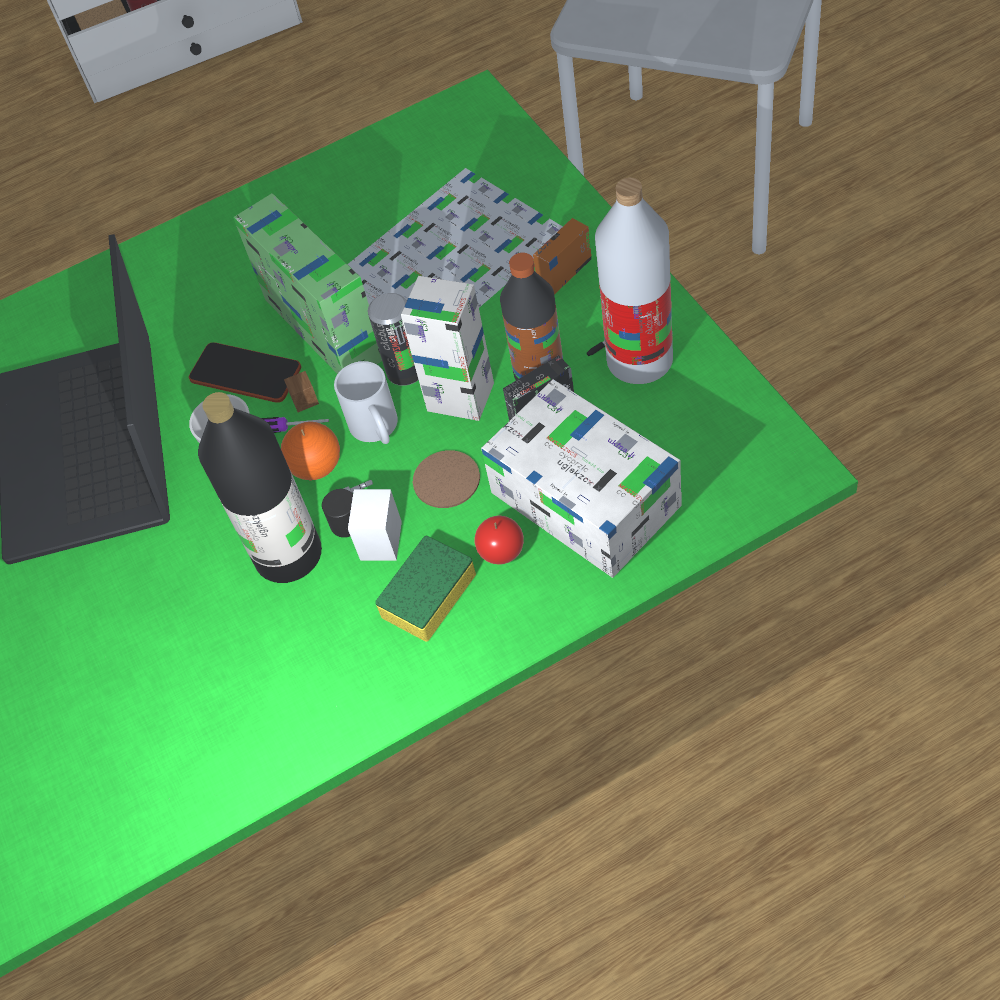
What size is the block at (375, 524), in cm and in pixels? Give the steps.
True span ≈ 8.8 cm
Endpoints: (375, 490), (375, 559)
Span in the image = 559 - 490 = 69 px
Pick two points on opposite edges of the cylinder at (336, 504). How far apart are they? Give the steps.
True span ≈ 5.5 cm
Endpoints: (334, 533), (338, 489)
Span in the image = √((338 - 334)² + (533 - 489)²) = 44 px
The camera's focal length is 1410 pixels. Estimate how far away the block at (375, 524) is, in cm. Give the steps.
Depth = focal length × true span / span in the image = 1410 × 8.8 / 69 = 179.8 cm
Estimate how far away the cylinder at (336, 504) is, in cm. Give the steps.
Depth = focal length × true span / span in the image = 1410 × 5.5 / 44 = 176.2 cm
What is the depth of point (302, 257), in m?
1.82
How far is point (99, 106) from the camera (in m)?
3.36
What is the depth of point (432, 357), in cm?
176.6
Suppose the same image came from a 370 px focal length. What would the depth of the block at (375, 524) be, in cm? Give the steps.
Depth = focal length × true span / span in the image = 370 × 8.8 / 69 = 47.2 cm
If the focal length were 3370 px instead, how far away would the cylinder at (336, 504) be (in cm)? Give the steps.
Depth = focal length × true span / span in the image = 3370 × 5.5 / 44 = 421.2 cm
